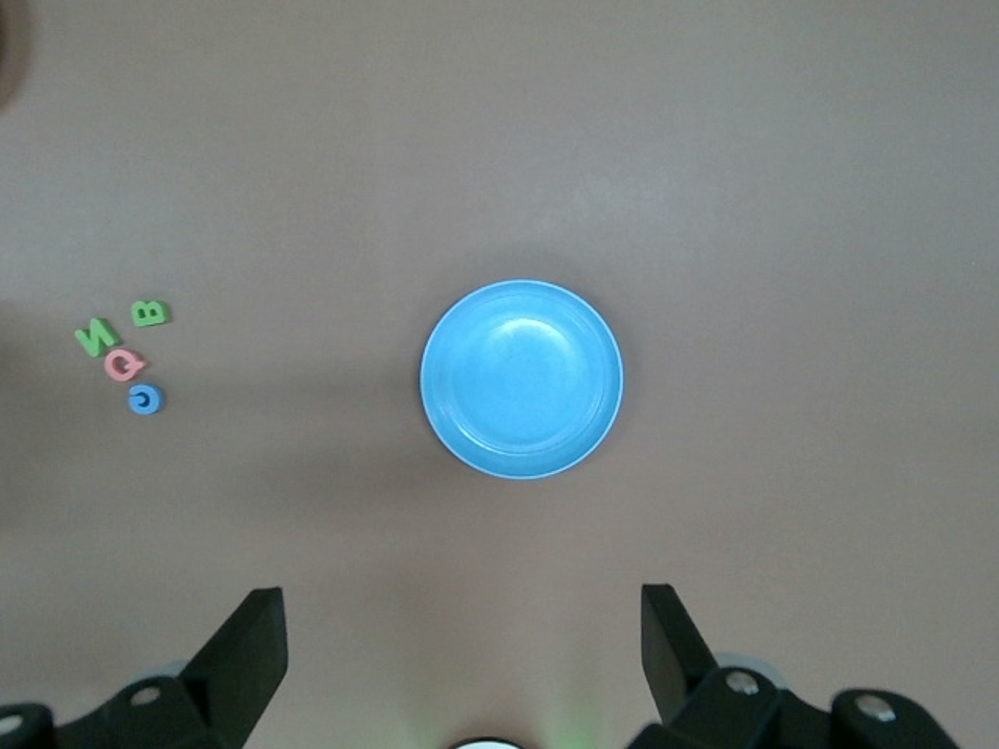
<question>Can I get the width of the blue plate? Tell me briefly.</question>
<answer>Approximately 19.5 centimeters.</answer>
